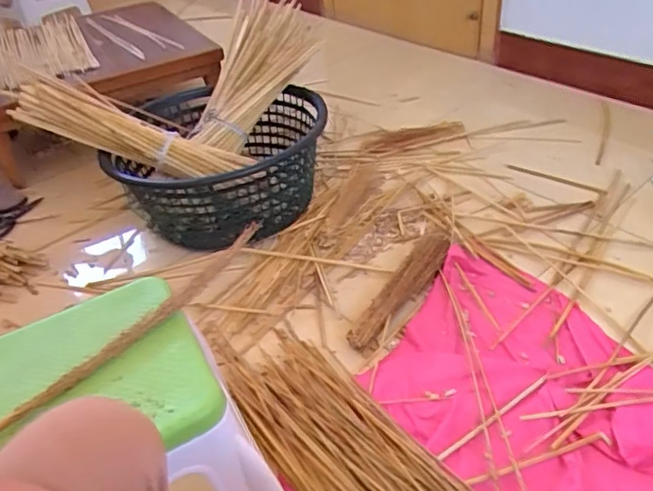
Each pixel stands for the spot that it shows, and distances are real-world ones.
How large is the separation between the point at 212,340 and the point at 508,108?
3.961ft

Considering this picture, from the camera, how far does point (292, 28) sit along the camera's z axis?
55.05 inches

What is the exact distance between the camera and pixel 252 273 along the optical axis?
1162 mm

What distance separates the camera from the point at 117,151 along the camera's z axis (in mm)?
1200

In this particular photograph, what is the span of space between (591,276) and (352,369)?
0.51 metres

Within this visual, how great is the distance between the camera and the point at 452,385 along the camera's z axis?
891mm

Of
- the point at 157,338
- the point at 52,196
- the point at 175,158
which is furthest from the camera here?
the point at 52,196

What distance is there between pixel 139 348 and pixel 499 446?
0.53 meters

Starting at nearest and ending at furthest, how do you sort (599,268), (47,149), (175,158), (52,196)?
(599,268) → (175,158) → (52,196) → (47,149)

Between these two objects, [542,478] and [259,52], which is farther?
[259,52]

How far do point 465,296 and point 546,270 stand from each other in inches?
7.22

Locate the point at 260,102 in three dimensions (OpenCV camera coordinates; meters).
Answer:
(-0.156, -0.337, 1.312)

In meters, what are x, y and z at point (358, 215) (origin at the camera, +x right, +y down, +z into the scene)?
(0.073, -0.068, 1.261)

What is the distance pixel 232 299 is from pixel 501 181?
70.6cm

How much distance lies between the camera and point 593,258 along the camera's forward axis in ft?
3.59

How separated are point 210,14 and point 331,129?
1.45 metres

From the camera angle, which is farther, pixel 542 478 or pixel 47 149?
pixel 47 149

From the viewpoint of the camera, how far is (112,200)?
4.631ft

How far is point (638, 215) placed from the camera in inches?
46.50

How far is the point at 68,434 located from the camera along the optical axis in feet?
1.24

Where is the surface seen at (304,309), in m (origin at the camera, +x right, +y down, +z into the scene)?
(-0.043, 0.125, 1.081)

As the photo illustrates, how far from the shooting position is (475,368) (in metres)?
0.92
